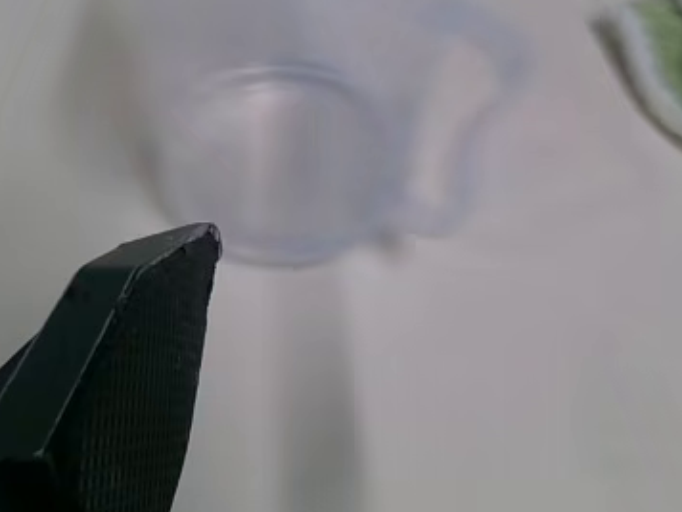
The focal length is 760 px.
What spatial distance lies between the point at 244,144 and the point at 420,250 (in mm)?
73

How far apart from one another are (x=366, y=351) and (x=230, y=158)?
0.09 meters

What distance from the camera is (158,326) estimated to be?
0.261ft

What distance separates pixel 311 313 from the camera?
22.7 centimetres

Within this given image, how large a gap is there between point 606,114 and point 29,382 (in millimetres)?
280

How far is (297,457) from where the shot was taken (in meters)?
0.20

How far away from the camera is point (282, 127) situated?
271 mm

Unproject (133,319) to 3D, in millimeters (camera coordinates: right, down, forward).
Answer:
(-20, 6, 73)

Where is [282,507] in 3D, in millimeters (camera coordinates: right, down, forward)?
(-14, 62, 193)

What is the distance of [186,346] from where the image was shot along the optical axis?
90mm

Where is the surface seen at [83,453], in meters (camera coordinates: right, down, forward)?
(-0.021, 0.016, 0.063)

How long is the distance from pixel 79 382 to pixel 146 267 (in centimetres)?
1.8

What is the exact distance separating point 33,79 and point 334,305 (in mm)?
140

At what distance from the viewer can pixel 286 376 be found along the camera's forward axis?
8.42 inches

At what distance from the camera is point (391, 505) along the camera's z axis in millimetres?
197

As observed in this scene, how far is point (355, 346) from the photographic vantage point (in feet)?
0.73

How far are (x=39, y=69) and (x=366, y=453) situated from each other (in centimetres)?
18.1

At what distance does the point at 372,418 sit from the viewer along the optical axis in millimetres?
210
